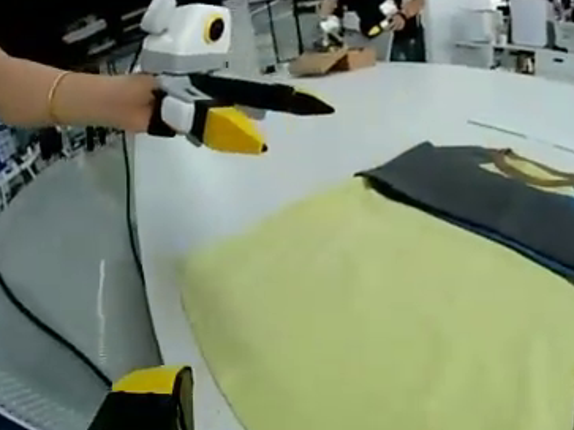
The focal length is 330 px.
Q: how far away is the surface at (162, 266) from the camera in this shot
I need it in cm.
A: 35.9
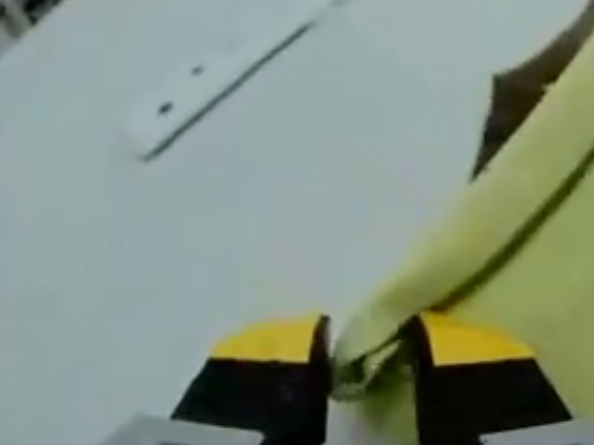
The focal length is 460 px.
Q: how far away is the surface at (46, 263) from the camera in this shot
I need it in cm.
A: 25.6
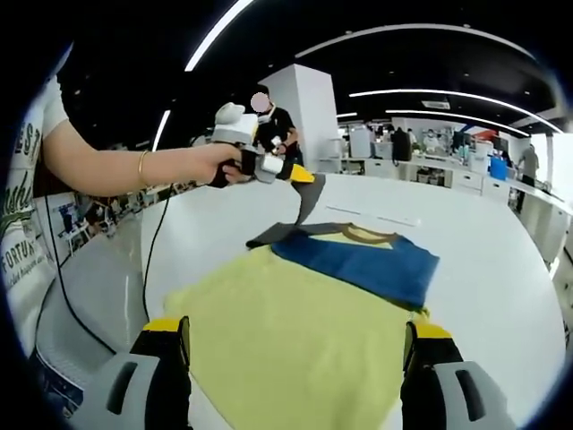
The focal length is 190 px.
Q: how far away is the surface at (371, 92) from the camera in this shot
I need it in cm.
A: 347.6
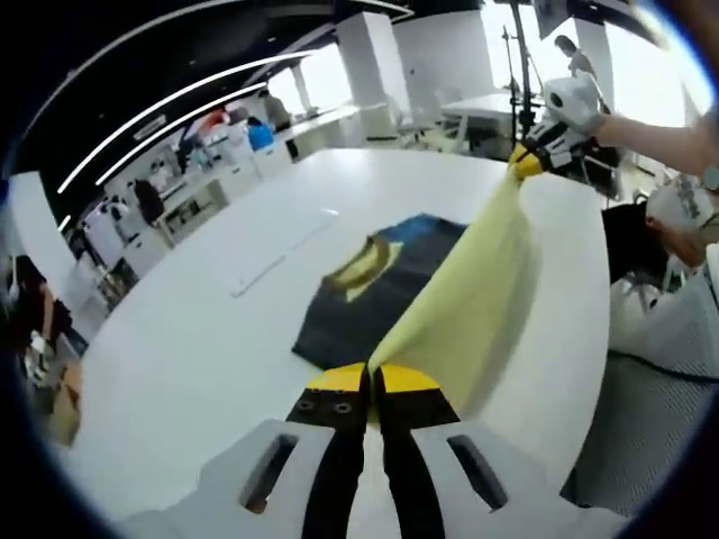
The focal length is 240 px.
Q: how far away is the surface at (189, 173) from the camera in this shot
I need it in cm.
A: 361.7
